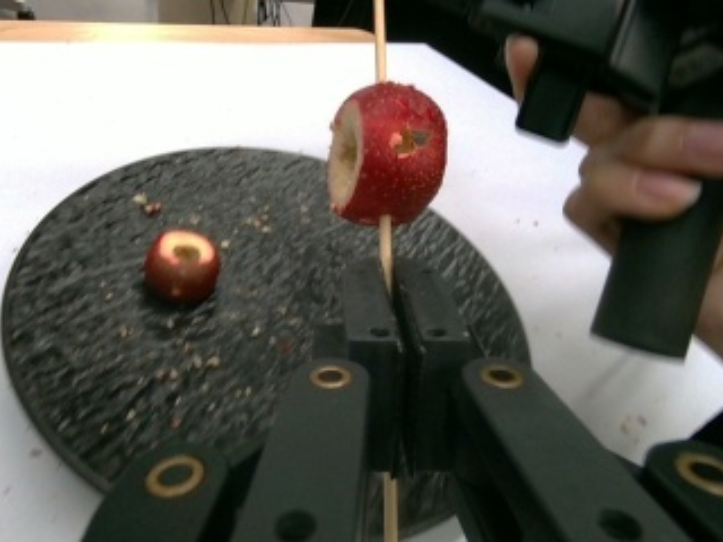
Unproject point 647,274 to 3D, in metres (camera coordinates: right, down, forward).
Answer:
(0.075, 0.001, 0.133)

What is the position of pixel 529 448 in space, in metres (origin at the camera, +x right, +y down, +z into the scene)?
(0.019, 0.020, 0.057)

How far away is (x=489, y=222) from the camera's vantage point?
33.3 centimetres

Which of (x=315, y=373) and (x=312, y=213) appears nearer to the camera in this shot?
(x=315, y=373)

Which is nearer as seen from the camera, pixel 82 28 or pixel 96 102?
pixel 96 102

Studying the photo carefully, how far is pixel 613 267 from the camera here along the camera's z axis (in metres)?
0.143

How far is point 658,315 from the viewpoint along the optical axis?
0.425 feet

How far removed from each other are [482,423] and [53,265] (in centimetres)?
17.5

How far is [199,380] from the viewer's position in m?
0.172

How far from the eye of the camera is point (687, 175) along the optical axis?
0.447 ft

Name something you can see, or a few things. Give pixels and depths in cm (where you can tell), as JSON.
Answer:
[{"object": "thin wooden stick", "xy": [380, 28]}, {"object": "small red fruit", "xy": [181, 265], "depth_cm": 18.7}, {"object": "plate", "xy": [82, 339], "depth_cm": 16.3}]

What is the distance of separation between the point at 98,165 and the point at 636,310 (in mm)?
258

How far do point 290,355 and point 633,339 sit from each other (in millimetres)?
119

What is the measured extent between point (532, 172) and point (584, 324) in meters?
0.171

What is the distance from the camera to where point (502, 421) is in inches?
2.43

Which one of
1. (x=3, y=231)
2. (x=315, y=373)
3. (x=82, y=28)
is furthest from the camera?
(x=82, y=28)

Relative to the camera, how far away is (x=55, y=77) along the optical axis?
0.312m

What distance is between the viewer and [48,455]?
0.149m
